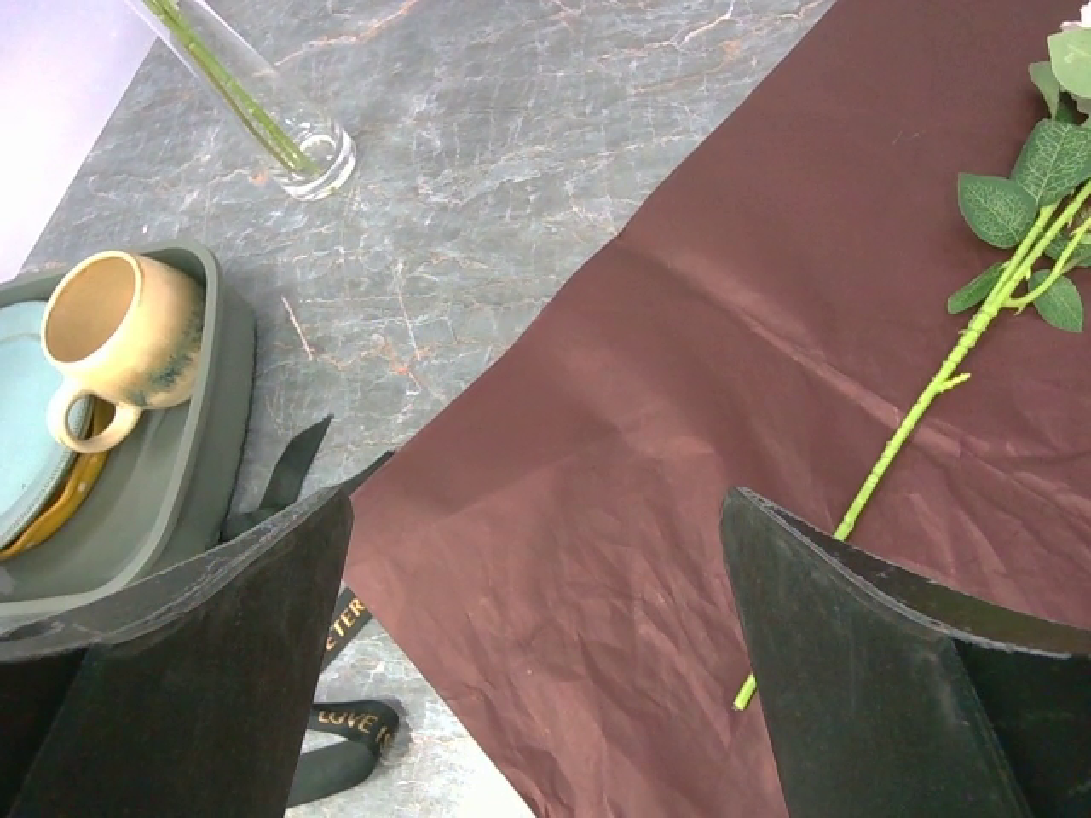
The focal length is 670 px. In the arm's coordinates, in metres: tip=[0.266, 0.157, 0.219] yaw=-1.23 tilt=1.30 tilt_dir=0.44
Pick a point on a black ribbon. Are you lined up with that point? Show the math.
Black ribbon: pixel (328, 771)
Going straight down, the gripper lands at: (682, 611)
Offset right in the image ≈ -0.192 m
Offset up in the image ≈ -0.073 m
Image right, in the arm's axes = (cos(yaw), sin(yaw)) = (cos(-1.23), sin(-1.23)) = (0.334, -0.942)
Image up, in the arm's axes = (-sin(yaw), cos(yaw)) = (0.942, 0.334)
Move = offset right × image right + offset up × image up = -0.192 × (0.334, -0.942) + (-0.073) × (0.942, 0.334) = (-0.133, 0.156) m
Goal = tip + move = (0.266, 0.157) + (-0.133, 0.156) = (0.133, 0.313) m
Length of the move = √((-0.133)² + 0.156²) = 0.205 m
Lined up (within 0.02 m)? 0.205 ≥ 0.02, so no
